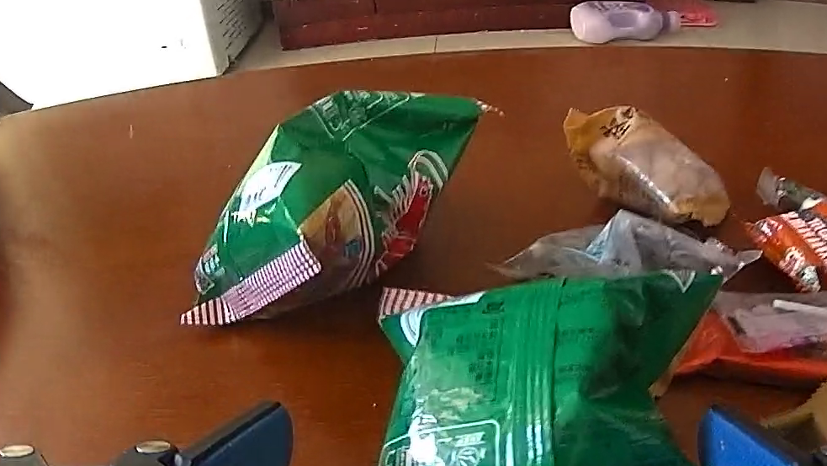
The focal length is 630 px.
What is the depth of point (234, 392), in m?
0.230
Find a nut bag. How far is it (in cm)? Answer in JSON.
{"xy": [627, 158], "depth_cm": 27.8}
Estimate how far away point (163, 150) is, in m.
0.396
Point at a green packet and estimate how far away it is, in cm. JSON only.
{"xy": [332, 199], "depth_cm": 20.2}
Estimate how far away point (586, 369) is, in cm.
13.8
